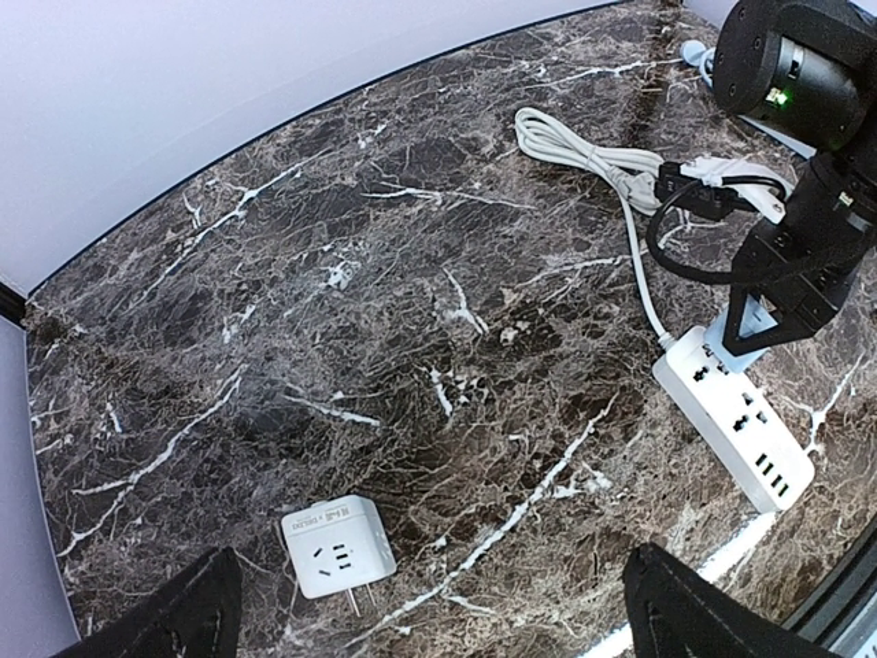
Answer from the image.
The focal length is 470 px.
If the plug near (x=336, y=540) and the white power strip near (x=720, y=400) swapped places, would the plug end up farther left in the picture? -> No
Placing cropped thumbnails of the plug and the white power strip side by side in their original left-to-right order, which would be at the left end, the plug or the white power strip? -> The plug
